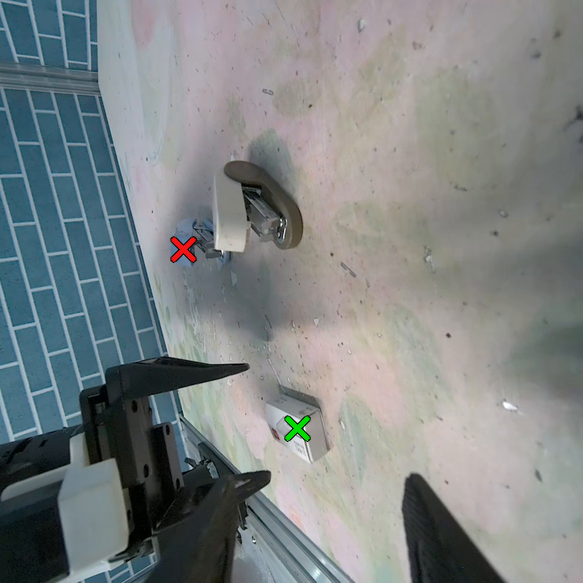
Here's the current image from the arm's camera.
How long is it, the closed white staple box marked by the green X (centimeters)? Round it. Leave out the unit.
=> 6
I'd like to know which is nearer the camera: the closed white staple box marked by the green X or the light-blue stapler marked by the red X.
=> closed white staple box
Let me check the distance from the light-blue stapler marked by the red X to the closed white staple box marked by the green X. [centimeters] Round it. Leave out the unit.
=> 17
